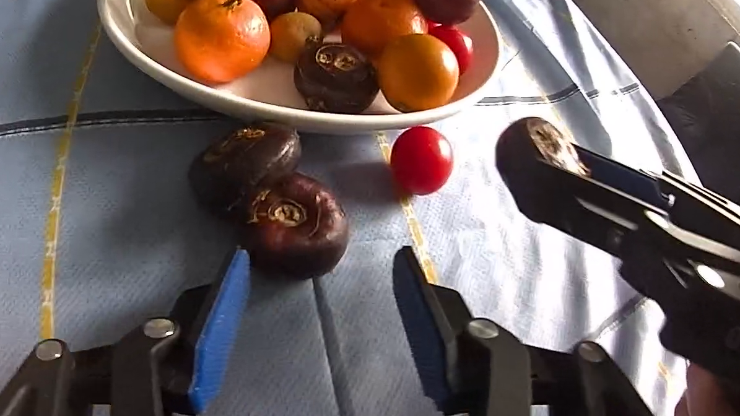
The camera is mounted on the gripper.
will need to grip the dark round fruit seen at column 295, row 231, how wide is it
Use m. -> 0.038 m
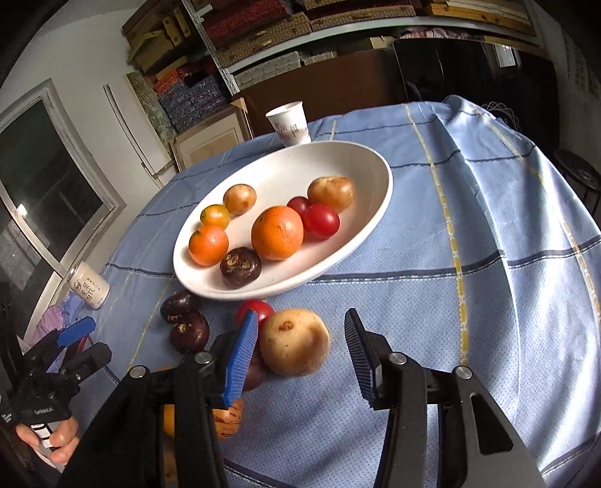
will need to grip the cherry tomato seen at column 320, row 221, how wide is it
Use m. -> 0.031 m
